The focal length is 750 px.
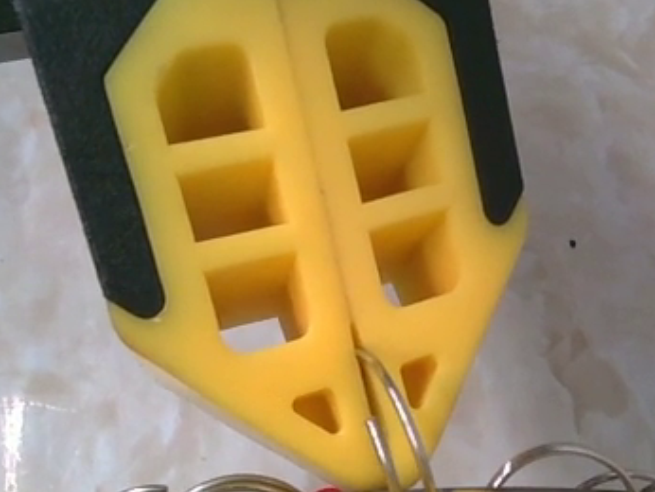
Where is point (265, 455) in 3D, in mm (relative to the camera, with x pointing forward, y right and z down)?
(283, -22, 78)

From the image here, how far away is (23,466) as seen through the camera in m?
0.285

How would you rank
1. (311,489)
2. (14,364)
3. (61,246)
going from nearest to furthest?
1. (311,489)
2. (14,364)
3. (61,246)

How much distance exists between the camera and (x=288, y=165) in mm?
85

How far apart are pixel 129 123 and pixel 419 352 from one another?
0.042 m

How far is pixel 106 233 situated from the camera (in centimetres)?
8.2

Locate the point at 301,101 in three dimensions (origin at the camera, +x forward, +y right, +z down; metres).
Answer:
(0.085, -0.003, -0.016)

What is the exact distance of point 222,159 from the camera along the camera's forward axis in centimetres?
8.3

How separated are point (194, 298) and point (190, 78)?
0.081 feet

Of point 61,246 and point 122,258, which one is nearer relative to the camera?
point 122,258

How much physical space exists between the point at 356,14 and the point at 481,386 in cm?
23.1

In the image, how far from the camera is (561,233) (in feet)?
1.088

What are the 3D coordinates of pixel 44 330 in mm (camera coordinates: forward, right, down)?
(315, -113, 34)

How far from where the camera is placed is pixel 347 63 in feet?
0.312

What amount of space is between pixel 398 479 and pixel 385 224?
0.103 feet

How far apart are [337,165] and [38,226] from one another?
28.5 cm

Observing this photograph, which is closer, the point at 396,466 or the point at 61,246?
the point at 396,466

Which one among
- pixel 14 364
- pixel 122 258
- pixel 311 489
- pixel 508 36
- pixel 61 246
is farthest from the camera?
pixel 508 36

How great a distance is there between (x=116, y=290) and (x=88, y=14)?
0.095 ft

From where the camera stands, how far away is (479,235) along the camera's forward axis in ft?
0.303

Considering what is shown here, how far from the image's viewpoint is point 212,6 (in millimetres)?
83

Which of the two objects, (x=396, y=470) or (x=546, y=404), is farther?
(x=546, y=404)

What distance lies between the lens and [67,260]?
332 millimetres
